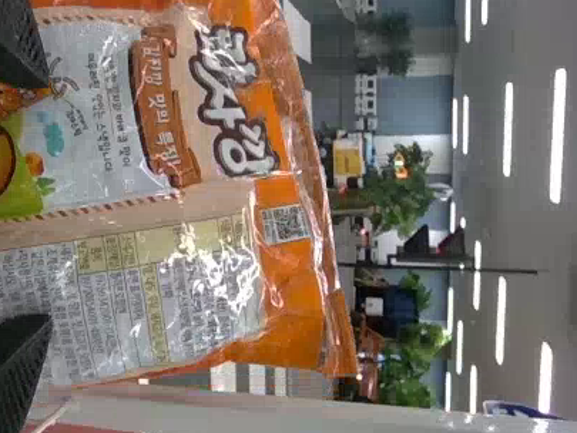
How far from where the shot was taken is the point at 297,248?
19.5 cm

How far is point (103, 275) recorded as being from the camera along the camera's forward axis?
169mm

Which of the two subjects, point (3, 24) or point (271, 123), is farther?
point (271, 123)

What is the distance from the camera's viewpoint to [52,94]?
0.562ft

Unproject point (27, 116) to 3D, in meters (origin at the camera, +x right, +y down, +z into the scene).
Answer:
(-0.081, -0.031, 0.168)

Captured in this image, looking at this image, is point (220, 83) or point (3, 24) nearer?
point (3, 24)

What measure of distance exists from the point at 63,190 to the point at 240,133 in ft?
0.20

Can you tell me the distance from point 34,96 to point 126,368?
0.294 feet

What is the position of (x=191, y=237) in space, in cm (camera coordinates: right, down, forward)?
(-3.1, 0.7, 18.0)

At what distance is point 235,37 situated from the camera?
204 millimetres

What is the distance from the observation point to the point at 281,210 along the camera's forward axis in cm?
19.4

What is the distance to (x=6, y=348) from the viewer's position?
0.481ft

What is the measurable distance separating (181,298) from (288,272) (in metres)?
0.04

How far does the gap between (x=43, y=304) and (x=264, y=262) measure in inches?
2.81

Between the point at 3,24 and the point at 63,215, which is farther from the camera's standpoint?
the point at 63,215

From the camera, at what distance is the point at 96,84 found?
175mm

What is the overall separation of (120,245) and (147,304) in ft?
0.07

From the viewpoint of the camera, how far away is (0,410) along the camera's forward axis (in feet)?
0.45

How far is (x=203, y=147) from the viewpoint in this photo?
7.28 inches

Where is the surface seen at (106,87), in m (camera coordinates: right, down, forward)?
(-0.059, -0.041, 0.176)
